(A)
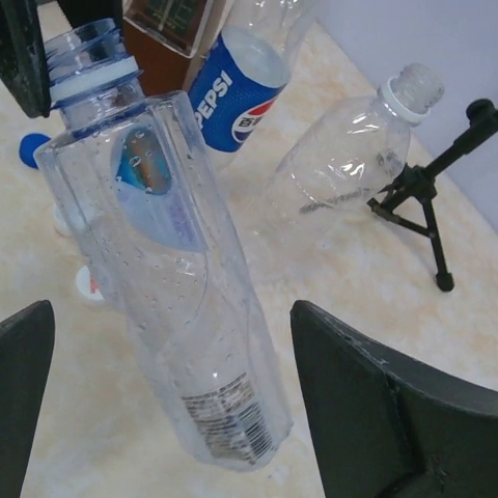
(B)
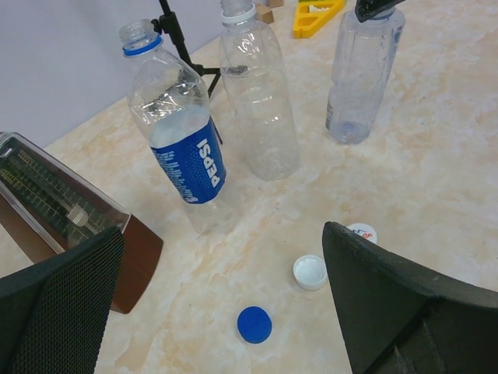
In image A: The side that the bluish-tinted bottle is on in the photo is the left.
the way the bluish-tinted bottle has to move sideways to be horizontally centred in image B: left.
